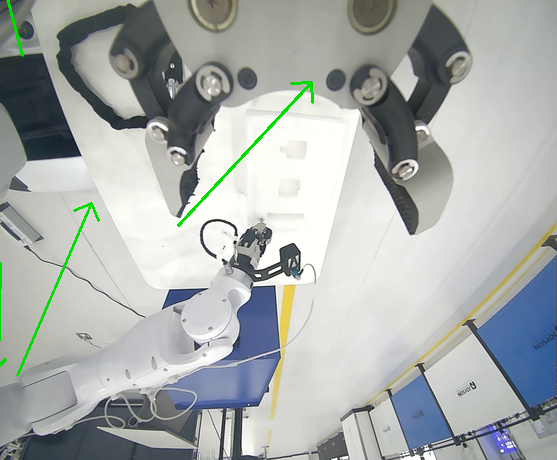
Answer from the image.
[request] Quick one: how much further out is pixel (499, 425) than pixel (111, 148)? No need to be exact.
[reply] Roughly 1.8 m.
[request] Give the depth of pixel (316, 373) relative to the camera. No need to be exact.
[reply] Roughly 3.1 m.
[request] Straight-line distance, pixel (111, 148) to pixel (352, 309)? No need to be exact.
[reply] Roughly 2.2 m.
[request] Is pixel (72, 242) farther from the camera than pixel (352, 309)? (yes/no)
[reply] No.
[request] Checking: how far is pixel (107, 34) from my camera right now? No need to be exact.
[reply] Roughly 0.3 m.
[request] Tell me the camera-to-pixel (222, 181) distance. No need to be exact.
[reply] Roughly 0.5 m.
